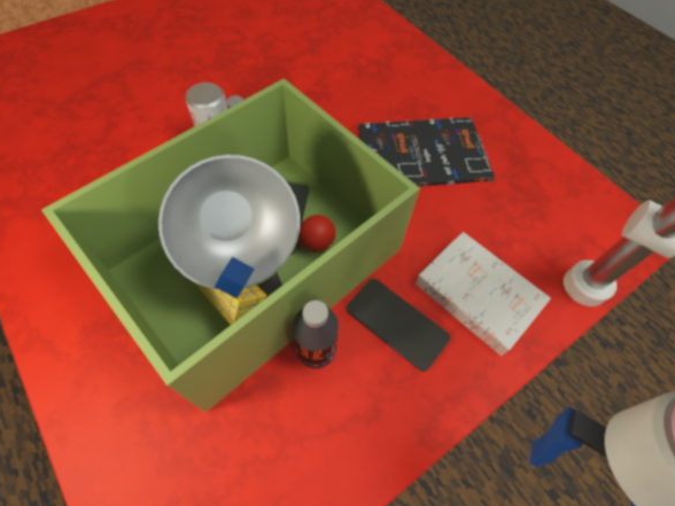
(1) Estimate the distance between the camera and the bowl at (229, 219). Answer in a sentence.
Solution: Looking through the camera, the bowl at (229, 219) is about 60.4 cm away.
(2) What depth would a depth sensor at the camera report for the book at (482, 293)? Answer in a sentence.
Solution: The camera is separated from the book at (482, 293) by 66.5 cm.
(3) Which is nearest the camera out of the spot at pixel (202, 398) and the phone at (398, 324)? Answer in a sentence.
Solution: Of the spot at pixel (202, 398) and the phone at (398, 324), nearest the camera position is the spot at pixel (202, 398).
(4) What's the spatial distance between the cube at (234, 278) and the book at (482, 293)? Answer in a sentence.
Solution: The actual distance between the cube at (234, 278) and the book at (482, 293) is close to 38.3 cm.
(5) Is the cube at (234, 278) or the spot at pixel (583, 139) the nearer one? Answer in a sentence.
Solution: In the depth comparison of the cube at (234, 278) and the spot at pixel (583, 139), the closer one is the cube at (234, 278).
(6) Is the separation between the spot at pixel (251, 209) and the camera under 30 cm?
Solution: no
